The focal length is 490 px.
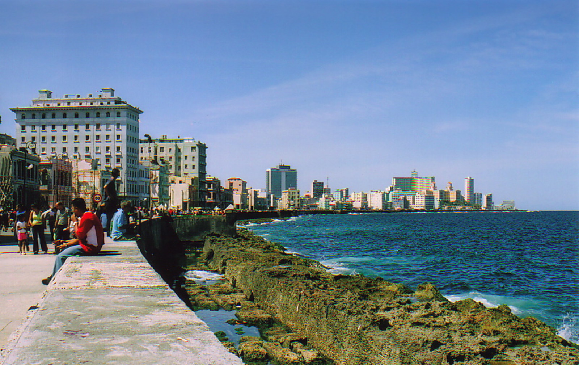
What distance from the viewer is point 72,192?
5997 centimetres

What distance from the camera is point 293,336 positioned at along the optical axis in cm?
1089

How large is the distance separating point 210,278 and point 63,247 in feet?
39.6

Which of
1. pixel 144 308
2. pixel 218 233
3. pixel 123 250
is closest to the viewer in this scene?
pixel 144 308

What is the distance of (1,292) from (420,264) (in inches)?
1033

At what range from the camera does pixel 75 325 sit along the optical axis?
4.34m

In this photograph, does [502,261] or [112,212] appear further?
[502,261]

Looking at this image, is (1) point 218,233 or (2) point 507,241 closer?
(1) point 218,233

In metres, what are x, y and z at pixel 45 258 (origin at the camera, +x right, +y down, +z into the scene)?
(-7.17, 2.24, 14.45)

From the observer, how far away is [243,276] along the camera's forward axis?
58.0 feet

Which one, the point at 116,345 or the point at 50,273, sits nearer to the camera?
the point at 116,345

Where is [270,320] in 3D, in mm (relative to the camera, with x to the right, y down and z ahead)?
(-485, 3594, 12805)

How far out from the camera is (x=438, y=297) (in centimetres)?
1653

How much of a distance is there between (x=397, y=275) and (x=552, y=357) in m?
17.9

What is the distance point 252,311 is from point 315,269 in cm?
753

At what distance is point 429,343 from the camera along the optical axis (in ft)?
27.6

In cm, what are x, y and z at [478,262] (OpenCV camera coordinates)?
(1264, 536, 3288)

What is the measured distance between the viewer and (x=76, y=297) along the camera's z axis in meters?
5.61

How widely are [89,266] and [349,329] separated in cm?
493

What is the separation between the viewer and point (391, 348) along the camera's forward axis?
854 centimetres

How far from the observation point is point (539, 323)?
41.5ft

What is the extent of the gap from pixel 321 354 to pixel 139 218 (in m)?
16.3

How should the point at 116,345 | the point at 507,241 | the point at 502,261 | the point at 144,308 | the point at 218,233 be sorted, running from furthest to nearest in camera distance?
the point at 507,241, the point at 218,233, the point at 502,261, the point at 144,308, the point at 116,345
